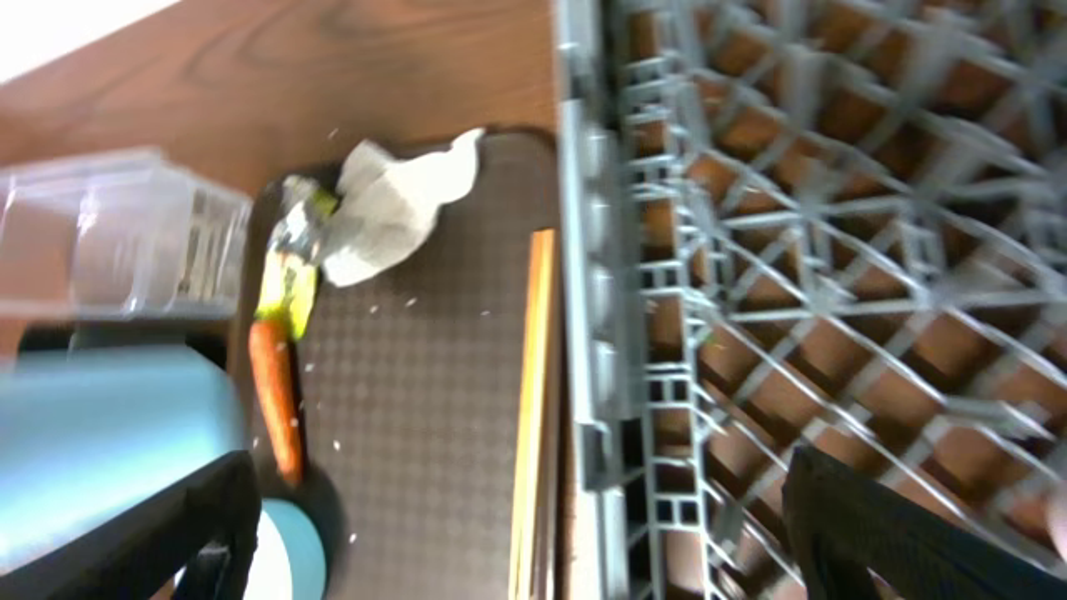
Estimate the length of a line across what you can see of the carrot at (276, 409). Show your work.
Actual span ~ 12.8 cm
Opposite edges: (265, 321), (286, 481)
Apparent span = sqrt((286 - 265)**2 + (481 - 321)**2) = 161 px
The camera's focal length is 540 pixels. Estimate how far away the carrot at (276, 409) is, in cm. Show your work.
Distance = focal length * actual span / apparent span = 540 * 12.8 / 161 = 42.9 cm
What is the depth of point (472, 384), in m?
0.380
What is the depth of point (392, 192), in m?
0.412
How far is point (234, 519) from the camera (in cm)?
7.6
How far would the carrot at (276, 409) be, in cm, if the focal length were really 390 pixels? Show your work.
Distance = focal length * actual span / apparent span = 390 * 12.8 / 161 = 31.0 cm
